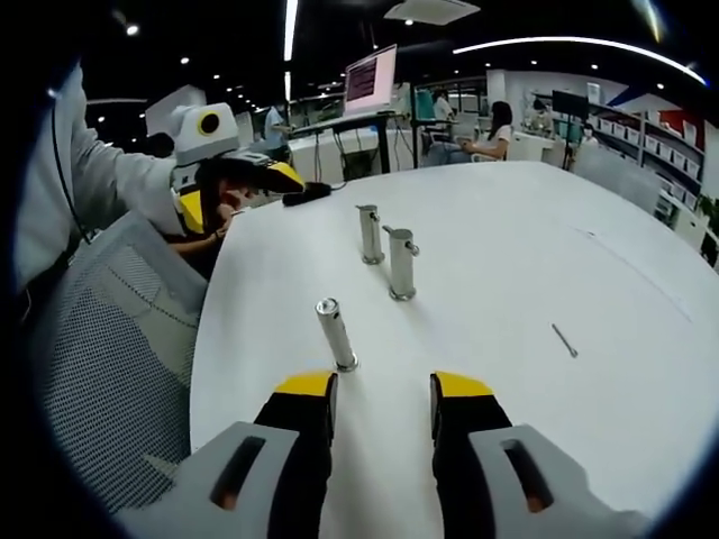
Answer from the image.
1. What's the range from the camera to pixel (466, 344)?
approx. 17.1 cm
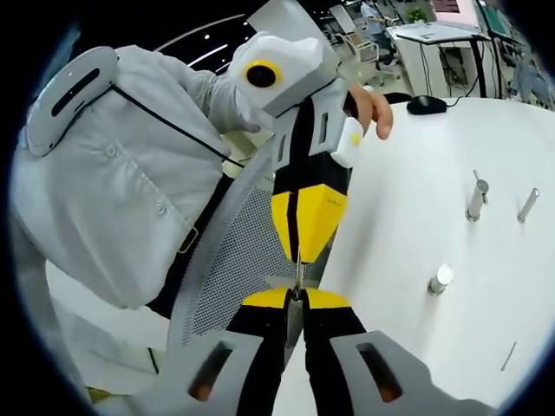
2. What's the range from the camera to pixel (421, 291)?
approx. 16.2 cm
